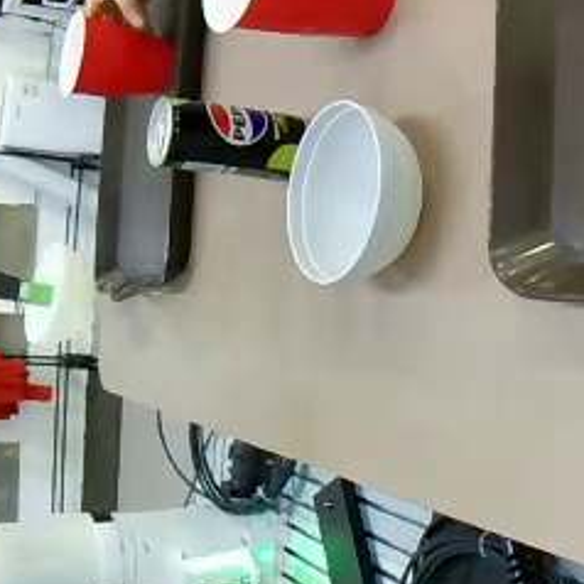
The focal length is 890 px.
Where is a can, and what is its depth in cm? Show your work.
Position in the image: (195, 136)
Edge pixels: (221, 174), (229, 105)
Span in the image = √((229 - 221)² + (174 - 105)²) = 69 px
Physical span ≈ 5.0 cm
Distance from the camera = focal length · physical span / span in the image = 890 · 5.0 / 69 = 64.5 cm
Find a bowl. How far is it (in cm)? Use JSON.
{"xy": [325, 226], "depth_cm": 57.9}
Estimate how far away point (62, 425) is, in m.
4.314
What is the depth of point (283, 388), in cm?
68.9
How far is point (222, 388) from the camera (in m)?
0.796
